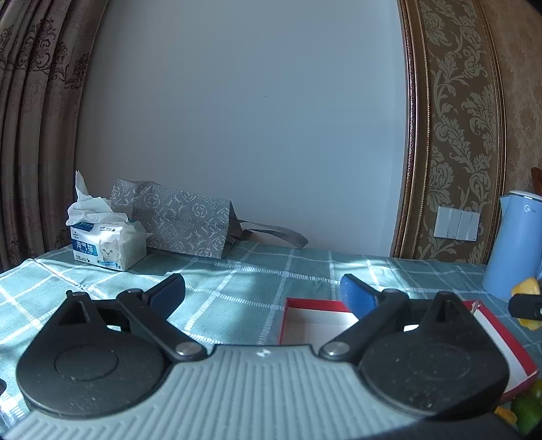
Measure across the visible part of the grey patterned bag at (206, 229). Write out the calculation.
True span ~ 11.6 cm
Edge pixels: (200, 255), (214, 198)
Span in the image = sqrt((214 - 200)**2 + (255 - 198)**2) = 59 px
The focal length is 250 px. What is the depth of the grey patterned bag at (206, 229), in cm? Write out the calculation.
Distance = focal length * true span / span in the image = 250 * 11.6 / 59 = 49.2 cm
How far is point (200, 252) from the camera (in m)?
0.476
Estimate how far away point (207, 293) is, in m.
0.360
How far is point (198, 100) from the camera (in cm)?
75.3
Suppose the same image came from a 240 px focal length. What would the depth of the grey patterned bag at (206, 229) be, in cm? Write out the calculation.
Distance = focal length * true span / span in the image = 240 * 11.6 / 59 = 47.2 cm
